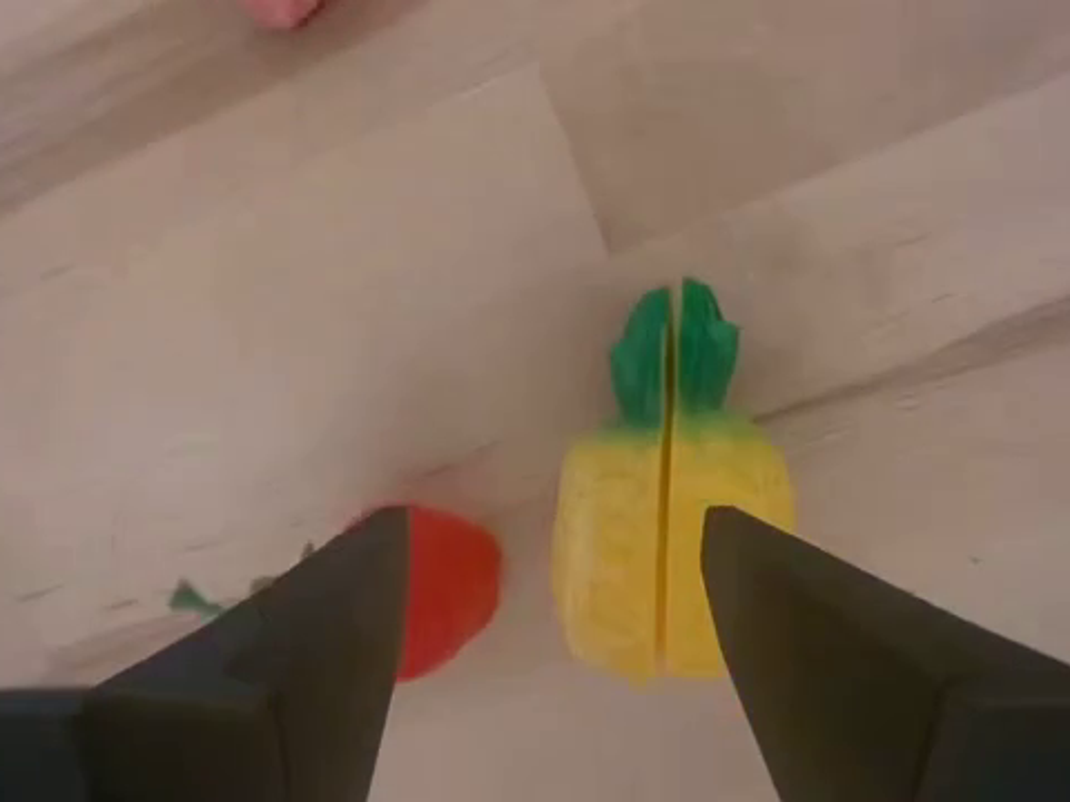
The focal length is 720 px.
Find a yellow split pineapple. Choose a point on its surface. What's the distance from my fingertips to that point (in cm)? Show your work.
Where the fingertips would meet: at (566, 526), depth ≈ 10.9 cm
Yellow split pineapple: at (678, 460), depth ≈ 13.5 cm
Ahead = object depth - fingertip depth = 13.5 - 10.9 = 2.6 cm
Right of the fingertips ≈ 2.4 cm
Down from the fingertips ≈ -0.8 cm
Distance = sqrt(ahead^2 + right^2 + down^2) = sqrt(2.6^2 + 2.4^2 + (-0.8)^2) = 3.6 cm
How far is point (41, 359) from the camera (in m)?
0.185
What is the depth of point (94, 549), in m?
0.192
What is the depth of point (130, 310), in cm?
18.1
